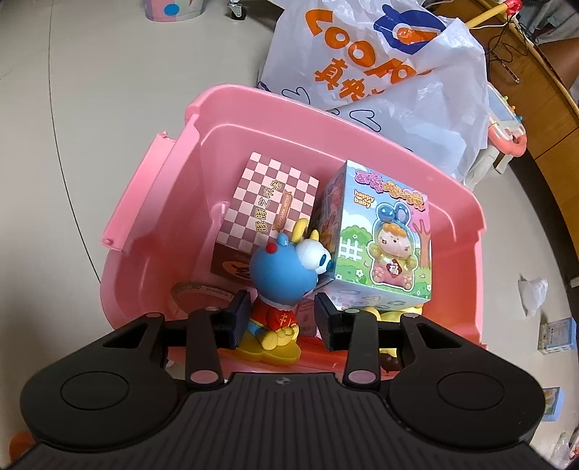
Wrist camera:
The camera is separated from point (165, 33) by 416mm.
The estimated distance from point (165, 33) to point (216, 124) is 455mm.
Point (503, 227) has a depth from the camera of 478mm.
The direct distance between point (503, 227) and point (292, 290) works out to 621mm.
